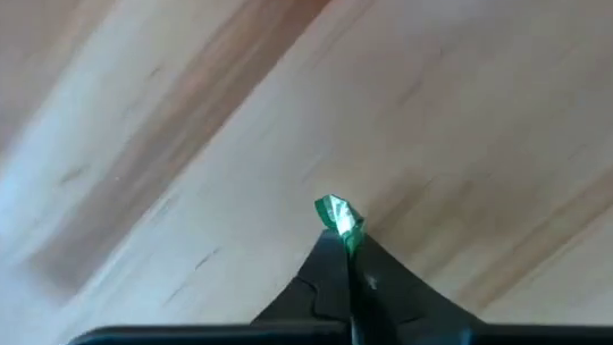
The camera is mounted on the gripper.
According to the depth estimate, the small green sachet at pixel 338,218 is 0.108 m from the camera.
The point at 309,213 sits 0.113 m from the camera.
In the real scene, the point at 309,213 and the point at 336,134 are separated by 0.026 m, point to point.
